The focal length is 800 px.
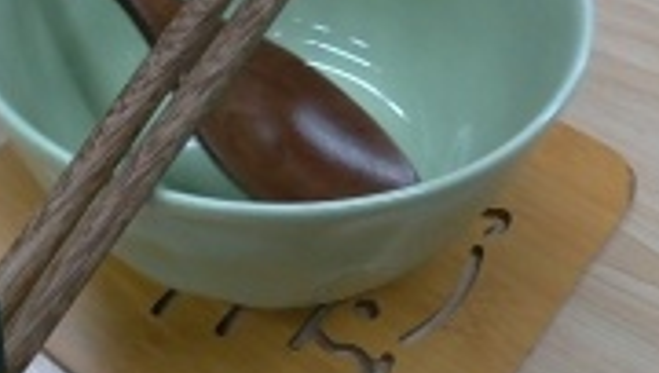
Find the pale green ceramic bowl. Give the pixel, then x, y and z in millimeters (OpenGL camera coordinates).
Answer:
(455, 9), at (29, 41, -195)

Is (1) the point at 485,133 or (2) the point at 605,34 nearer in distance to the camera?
(1) the point at 485,133

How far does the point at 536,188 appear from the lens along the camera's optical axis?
0.703 ft

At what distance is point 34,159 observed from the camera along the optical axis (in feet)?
0.436

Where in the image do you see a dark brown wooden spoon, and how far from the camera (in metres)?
(254, 100), 0.179 metres

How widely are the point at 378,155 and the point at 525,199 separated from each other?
49 mm

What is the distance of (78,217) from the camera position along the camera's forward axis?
0.371 feet

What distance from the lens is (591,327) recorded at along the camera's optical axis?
7.55 inches

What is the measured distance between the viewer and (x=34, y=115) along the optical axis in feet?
0.548

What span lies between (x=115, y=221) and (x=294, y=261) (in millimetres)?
31

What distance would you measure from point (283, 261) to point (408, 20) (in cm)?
9.3

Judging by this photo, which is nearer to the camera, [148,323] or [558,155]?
[148,323]

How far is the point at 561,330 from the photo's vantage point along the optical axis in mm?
191

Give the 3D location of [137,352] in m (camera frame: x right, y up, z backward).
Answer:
(-0.043, -0.038, -0.175)

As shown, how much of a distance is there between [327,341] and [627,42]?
0.485 ft

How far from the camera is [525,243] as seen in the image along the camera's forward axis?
20.2 cm

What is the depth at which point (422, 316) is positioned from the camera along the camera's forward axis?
18.6 cm

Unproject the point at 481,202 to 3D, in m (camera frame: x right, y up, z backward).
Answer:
(0.027, -0.003, -0.146)

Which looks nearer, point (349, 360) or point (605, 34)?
point (349, 360)
